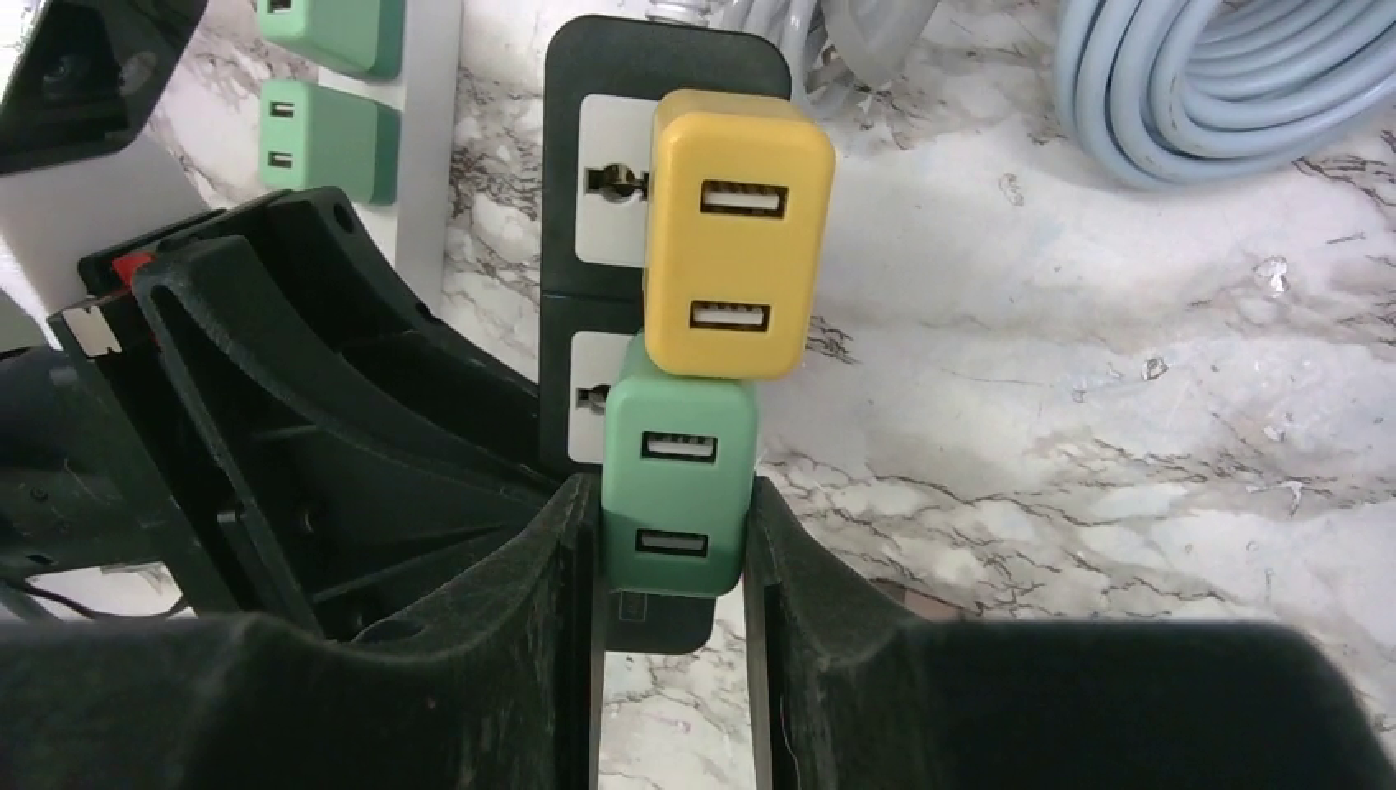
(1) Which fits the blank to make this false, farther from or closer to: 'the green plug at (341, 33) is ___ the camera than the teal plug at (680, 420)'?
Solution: closer to
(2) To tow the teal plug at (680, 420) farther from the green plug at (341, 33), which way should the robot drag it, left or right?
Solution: right
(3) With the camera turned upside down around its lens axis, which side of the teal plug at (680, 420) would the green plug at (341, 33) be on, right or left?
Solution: right
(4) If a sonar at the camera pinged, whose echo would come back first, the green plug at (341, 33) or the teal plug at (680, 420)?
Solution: the teal plug
